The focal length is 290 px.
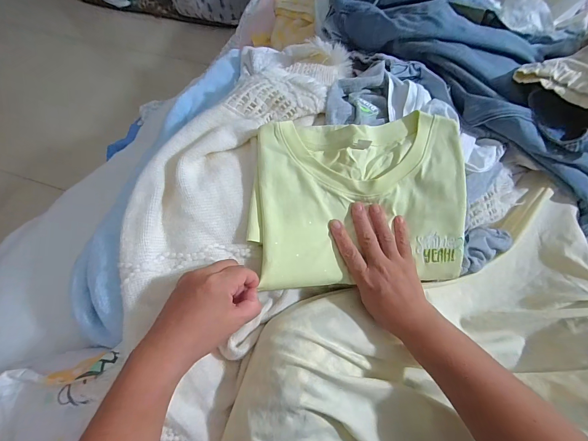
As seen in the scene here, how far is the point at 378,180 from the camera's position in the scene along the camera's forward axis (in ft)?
1.175

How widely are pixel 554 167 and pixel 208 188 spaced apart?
1.644 feet

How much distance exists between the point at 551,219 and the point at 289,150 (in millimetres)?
445

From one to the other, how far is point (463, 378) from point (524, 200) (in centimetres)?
32.5

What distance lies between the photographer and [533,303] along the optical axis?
1.376 feet

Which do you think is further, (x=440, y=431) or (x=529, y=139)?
(x=529, y=139)

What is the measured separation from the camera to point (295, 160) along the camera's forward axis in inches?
14.31

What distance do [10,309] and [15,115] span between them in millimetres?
1505

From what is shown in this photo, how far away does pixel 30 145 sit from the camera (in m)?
1.373

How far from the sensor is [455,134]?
37.2cm

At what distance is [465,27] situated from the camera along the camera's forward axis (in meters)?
0.417

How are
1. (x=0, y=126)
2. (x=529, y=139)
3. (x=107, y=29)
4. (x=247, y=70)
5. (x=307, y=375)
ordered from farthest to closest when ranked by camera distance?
(x=107, y=29) → (x=0, y=126) → (x=247, y=70) → (x=529, y=139) → (x=307, y=375)

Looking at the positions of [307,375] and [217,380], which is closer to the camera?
[307,375]

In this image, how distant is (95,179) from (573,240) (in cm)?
81.3

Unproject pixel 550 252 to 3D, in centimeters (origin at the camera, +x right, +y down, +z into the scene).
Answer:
(40.3, 5.1, 44.9)

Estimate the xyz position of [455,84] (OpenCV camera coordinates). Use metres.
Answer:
(0.233, -0.196, 0.413)

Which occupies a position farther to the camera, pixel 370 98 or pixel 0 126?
pixel 0 126

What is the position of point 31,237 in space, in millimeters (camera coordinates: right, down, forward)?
(-421, 27, 460)

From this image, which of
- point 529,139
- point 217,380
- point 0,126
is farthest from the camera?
point 0,126

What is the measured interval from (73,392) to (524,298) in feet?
1.966

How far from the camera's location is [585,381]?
33.0 centimetres

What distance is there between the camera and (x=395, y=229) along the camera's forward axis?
0.367 metres

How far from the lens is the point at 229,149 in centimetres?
38.5
